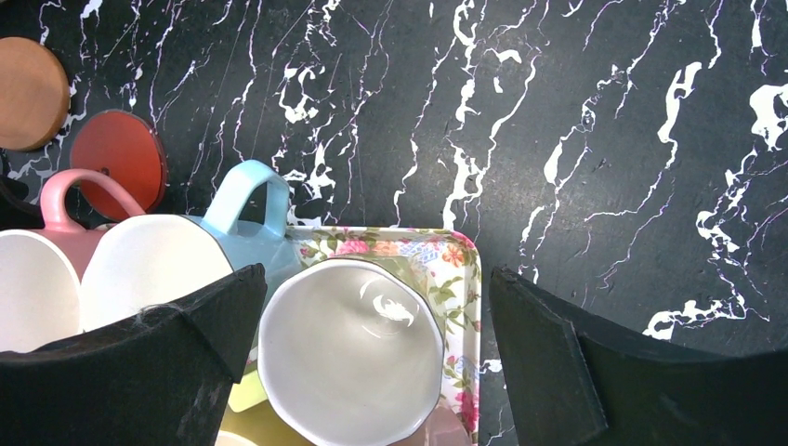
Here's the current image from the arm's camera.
Q: State whether the red coaster located at (116, 149) appears left or right of the gripper.
A: left
Q: how far till the fingertips are even with the red coaster located at (116, 149)
In m, please.
A: 0.168
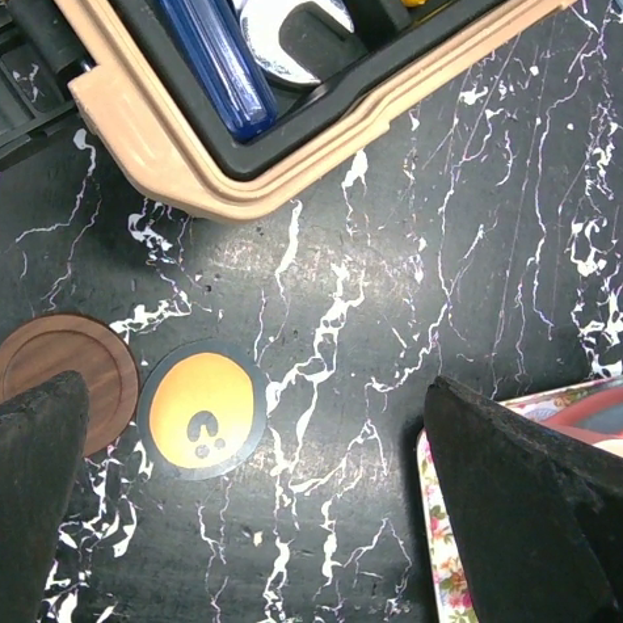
Q: State whether the yellow-orange coaster located at (202, 400) appears left or right of the gripper.
A: left
Q: how far till the fingertips are even with the yellow-orange coaster located at (202, 400)
In m, please.
A: 0.108
